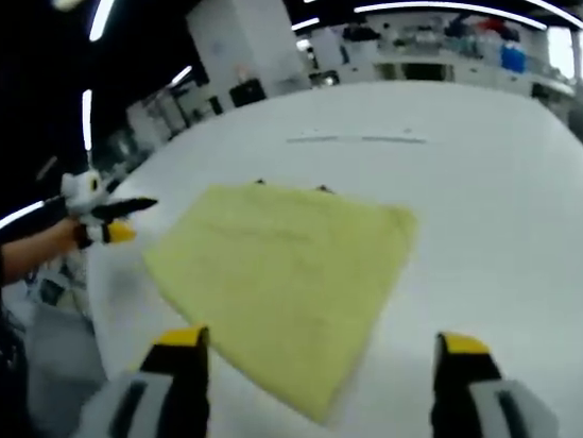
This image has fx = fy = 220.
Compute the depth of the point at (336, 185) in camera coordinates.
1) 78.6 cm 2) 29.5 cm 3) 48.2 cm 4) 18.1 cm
2) 29.5 cm
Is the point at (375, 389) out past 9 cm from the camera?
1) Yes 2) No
1) Yes
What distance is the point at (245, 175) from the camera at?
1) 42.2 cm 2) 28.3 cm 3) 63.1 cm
1) 42.2 cm
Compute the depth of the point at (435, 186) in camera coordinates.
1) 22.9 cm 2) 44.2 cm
1) 22.9 cm
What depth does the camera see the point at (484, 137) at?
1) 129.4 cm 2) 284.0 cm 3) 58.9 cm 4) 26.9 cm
4) 26.9 cm
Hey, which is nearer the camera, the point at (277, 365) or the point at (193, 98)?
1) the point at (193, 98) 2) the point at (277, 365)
2) the point at (277, 365)
